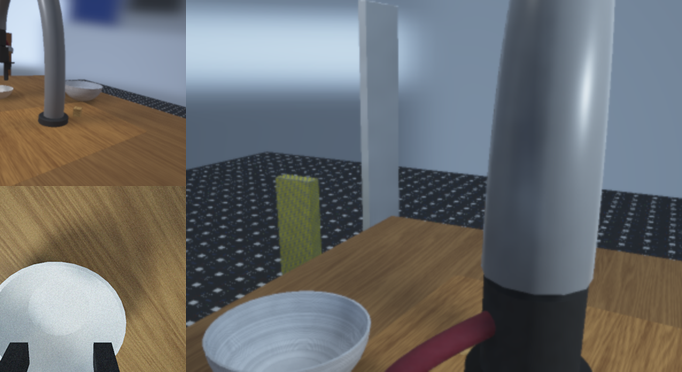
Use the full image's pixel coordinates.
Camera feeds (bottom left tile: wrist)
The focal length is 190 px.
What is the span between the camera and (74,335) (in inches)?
7.76

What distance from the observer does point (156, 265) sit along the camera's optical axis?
0.189 metres

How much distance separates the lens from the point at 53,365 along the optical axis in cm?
18.4

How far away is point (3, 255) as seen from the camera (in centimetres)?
16.7

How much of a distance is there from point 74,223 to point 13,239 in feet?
0.189

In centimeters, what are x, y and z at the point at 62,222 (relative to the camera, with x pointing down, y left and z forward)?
(-5.1, 2.7, 16.4)

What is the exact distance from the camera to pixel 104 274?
0.609ft

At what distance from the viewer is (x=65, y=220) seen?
0.163 meters

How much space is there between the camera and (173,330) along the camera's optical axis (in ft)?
0.711

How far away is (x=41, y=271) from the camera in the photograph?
156 mm

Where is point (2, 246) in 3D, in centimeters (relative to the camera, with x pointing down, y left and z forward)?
(-3.0, 8.3, 16.4)

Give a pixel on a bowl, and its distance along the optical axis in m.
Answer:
[56,319], 0.191 m
